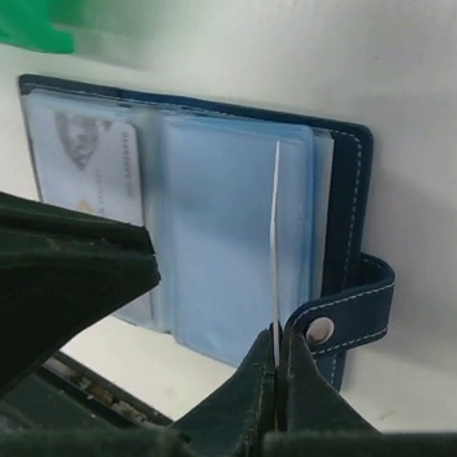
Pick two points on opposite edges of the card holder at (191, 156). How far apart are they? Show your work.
Actual size ≈ 9.6 cm
Edge pixels: (181, 343), (219, 103)
Size in the image = √((219 - 181)² + (343 - 103)²) = 243 px
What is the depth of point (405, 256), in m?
0.166
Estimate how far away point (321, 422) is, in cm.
8.2
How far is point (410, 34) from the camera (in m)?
0.141
